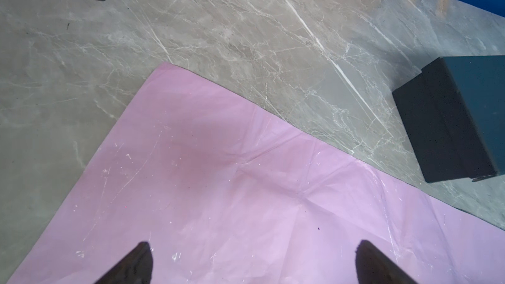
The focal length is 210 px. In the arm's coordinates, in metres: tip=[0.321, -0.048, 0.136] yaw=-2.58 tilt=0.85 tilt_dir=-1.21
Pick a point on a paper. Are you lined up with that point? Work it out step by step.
Paper: at (253, 208)
Where the gripper would land if lowered vertically: (224, 236)
Error right in the image ≈ 0.028 m
Error up in the image ≈ 0.025 m
Image right, in the arm's axes = (cos(yaw), sin(yaw)) = (cos(-2.58), sin(-2.58)) = (-0.846, -0.533)
Image up, in the arm's axes = (-sin(yaw), cos(yaw)) = (0.533, -0.846)
Move = error right * image right + error up * image up = 0.028 * (-0.846, -0.533) + 0.025 * (0.533, -0.846) = (-0.010, -0.036) m
Goal = tip + move = (0.321, -0.048) + (-0.010, -0.036) = (0.311, -0.084) m
Length of the move = sqrt((-0.010)^2 + (-0.036)^2) = 0.037 m
Lined up (within 0.02 m)? 0.037 >= 0.02, so no
